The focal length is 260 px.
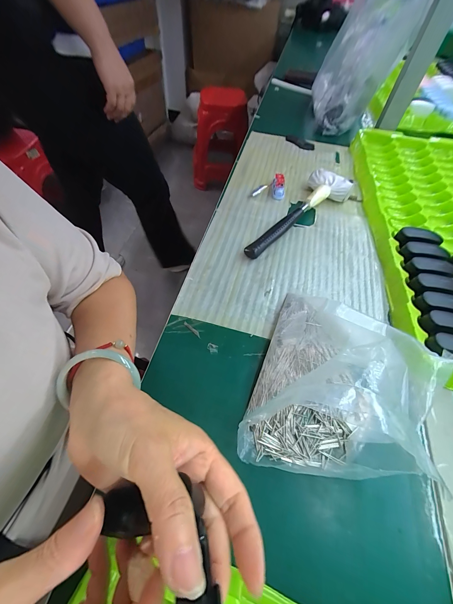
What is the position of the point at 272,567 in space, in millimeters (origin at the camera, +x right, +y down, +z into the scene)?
(36, 209, 203)

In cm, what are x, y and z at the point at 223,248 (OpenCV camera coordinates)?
(-0.4, -8.3, 39.6)

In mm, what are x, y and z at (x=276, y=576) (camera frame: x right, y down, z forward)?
(39, 213, 200)

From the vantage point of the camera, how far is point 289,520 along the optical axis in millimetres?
219

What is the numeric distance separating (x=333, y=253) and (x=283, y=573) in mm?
369

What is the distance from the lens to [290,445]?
247 mm

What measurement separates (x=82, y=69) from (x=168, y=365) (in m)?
0.709

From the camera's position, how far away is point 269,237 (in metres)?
0.388

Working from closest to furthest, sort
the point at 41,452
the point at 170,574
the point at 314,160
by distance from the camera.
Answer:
1. the point at 170,574
2. the point at 41,452
3. the point at 314,160

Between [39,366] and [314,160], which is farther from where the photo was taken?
[314,160]

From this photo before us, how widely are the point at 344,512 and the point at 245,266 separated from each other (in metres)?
0.291

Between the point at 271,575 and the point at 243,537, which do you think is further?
the point at 271,575

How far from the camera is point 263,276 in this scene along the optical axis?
365mm

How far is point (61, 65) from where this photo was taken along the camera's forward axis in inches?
23.22

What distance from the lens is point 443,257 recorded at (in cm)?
35.4

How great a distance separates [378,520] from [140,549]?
0.659ft

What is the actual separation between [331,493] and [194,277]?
280 millimetres

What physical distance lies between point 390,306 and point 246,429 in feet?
0.815

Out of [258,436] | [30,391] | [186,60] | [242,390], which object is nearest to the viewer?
[30,391]

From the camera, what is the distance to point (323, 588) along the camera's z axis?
0.198m

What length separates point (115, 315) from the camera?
0.956ft

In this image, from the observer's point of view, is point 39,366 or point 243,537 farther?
point 39,366

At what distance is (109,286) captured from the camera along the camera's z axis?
29.8 centimetres
